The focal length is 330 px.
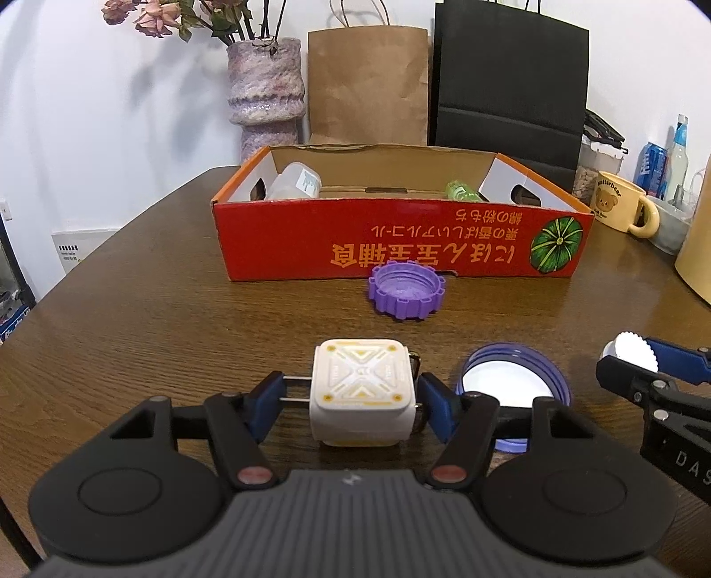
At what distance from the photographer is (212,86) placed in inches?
21.14

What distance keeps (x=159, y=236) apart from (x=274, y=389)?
1.047 feet

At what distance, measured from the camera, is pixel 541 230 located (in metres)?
0.247

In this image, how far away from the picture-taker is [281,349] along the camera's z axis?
20.7cm

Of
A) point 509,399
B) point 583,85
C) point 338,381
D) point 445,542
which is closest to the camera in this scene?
point 445,542

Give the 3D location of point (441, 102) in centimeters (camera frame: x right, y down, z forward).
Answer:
(13.4, -29.6, 43.0)

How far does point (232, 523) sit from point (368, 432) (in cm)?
8.7

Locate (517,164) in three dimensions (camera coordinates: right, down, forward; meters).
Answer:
(0.215, -0.173, 0.372)

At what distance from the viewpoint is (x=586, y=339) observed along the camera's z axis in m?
0.211

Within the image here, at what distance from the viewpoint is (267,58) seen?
0.404 m

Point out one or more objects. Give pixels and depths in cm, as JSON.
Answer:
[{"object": "white charger cube", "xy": [362, 393], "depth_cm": 12.6}, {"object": "red box", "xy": [400, 240], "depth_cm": 24.9}, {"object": "table", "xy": [155, 311], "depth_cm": 23.5}]

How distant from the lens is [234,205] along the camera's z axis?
0.223 meters

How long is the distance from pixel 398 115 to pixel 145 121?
1.904 ft

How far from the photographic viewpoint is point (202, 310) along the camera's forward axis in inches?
9.37

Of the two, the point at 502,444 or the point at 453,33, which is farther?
the point at 453,33

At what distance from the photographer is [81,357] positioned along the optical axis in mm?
187

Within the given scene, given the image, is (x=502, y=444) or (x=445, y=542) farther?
(x=502, y=444)

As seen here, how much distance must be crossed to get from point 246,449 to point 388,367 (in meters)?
0.078
